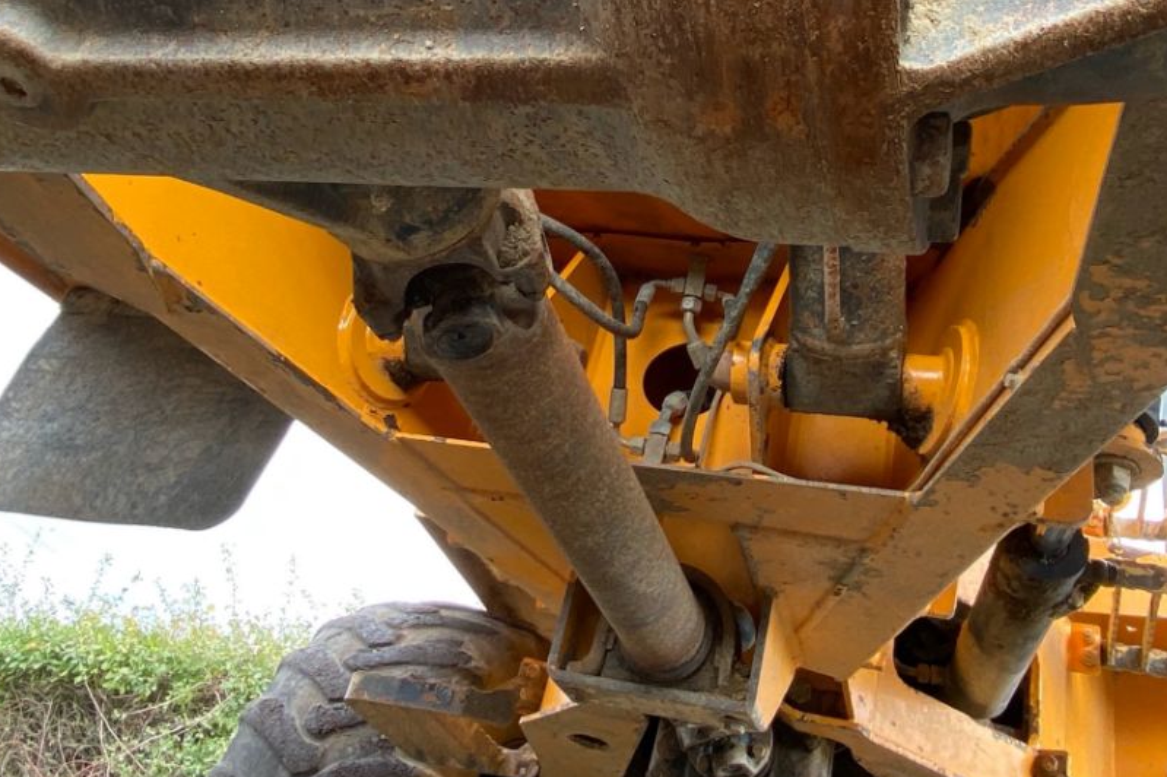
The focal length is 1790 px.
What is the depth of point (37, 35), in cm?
147.1
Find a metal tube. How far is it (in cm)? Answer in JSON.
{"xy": [568, 471], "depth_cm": 220.2}
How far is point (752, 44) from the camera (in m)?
1.295
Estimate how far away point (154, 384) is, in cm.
315.7
